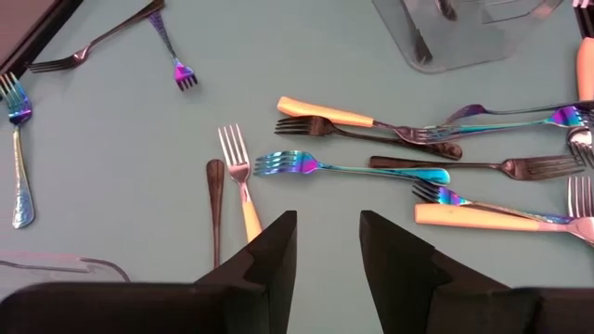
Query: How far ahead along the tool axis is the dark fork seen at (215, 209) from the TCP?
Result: 6.8in
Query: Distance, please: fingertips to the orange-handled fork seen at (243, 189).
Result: 8.3in
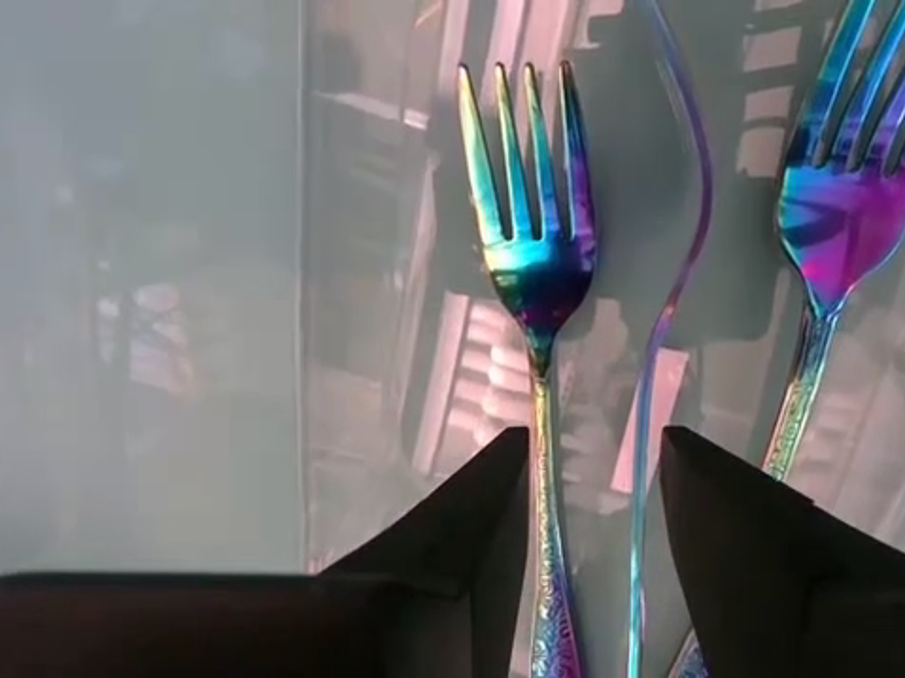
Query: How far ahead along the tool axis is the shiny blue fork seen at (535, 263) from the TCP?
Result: 0.9in
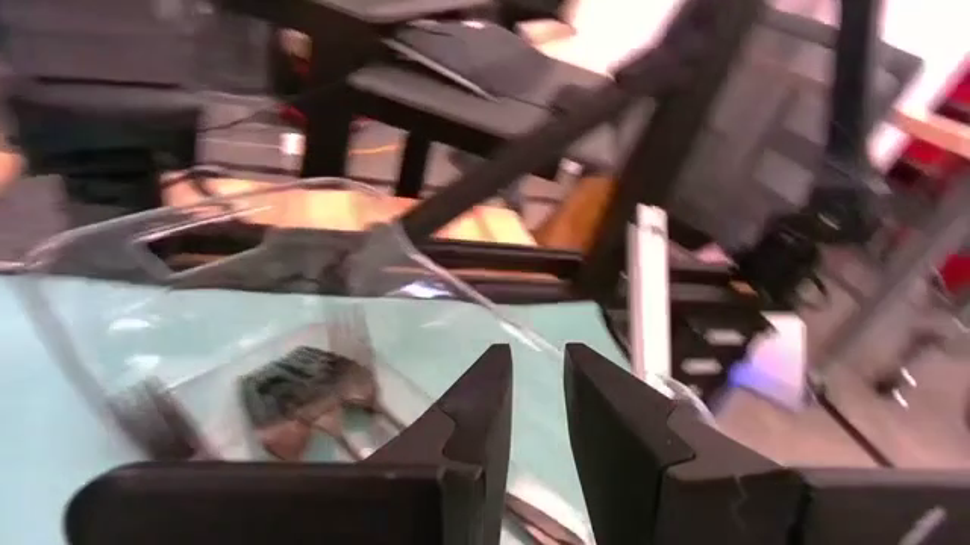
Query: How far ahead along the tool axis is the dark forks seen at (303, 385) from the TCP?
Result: 5.9in
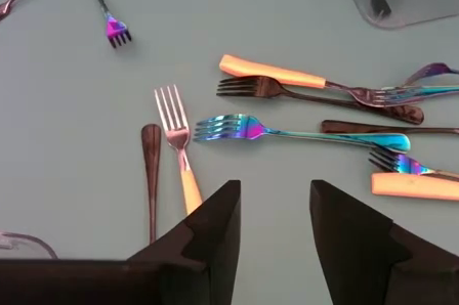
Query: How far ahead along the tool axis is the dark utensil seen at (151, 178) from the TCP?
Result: 6.8in
